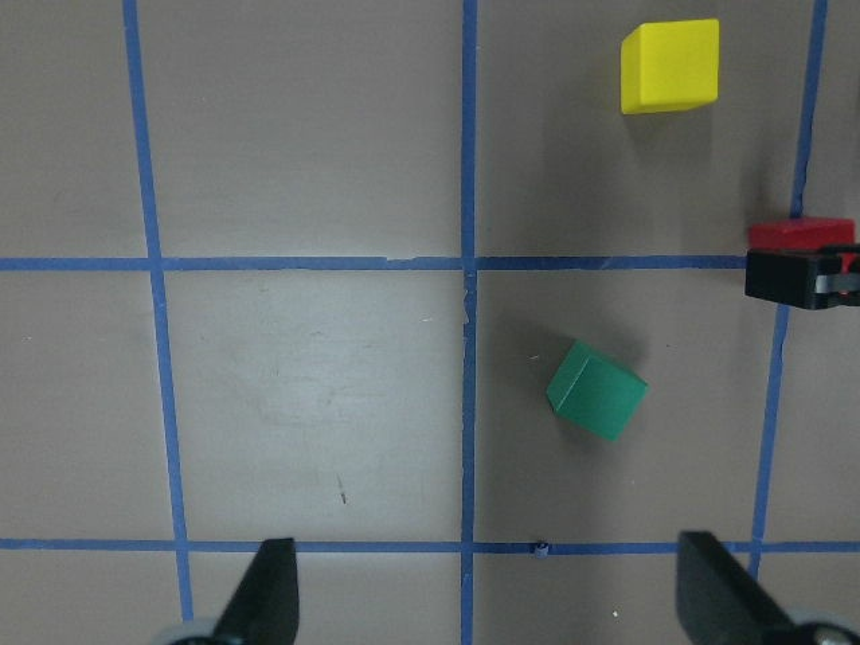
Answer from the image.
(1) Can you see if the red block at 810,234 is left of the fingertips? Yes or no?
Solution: No.
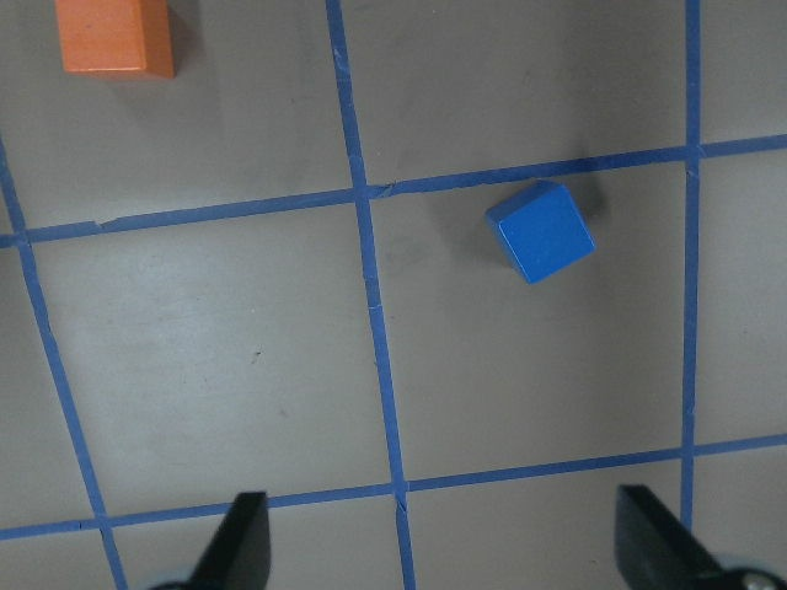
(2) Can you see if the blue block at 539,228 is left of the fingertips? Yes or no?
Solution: No.
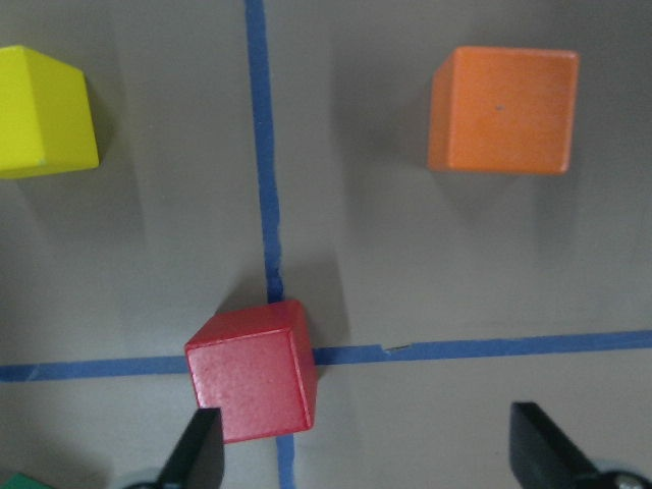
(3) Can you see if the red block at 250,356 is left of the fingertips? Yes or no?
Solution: Yes.
